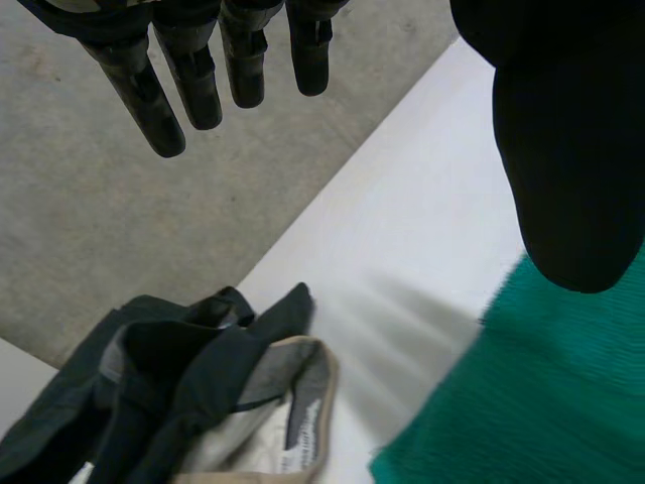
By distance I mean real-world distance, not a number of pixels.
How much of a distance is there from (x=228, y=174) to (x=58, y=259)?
269 mm

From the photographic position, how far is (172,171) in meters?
0.59

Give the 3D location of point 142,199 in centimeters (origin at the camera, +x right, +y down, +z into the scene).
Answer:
(-26.7, -6.8, 58.1)

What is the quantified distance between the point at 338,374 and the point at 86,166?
47.5cm

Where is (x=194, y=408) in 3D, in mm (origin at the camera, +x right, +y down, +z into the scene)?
(-88, 111, 268)

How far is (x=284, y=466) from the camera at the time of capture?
254 millimetres

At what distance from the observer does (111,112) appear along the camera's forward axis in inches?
21.58

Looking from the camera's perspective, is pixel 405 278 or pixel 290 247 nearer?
pixel 405 278

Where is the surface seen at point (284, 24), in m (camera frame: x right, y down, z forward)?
(-0.060, -0.340, 0.606)

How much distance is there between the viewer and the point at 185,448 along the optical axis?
262mm

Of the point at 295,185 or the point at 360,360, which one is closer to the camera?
the point at 360,360

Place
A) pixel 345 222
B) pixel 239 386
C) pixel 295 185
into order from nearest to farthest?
pixel 239 386
pixel 345 222
pixel 295 185

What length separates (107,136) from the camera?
0.55 meters

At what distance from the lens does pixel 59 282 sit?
56.4 cm

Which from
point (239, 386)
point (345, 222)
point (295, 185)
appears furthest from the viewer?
point (295, 185)

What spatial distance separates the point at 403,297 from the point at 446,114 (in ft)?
0.94

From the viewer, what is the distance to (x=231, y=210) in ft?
2.06

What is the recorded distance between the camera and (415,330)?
27.2 centimetres

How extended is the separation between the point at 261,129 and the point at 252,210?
5.04 inches

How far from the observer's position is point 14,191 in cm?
52.6

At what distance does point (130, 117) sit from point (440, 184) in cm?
44.2

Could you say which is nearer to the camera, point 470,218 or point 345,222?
point 470,218

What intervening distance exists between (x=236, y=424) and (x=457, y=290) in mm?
180
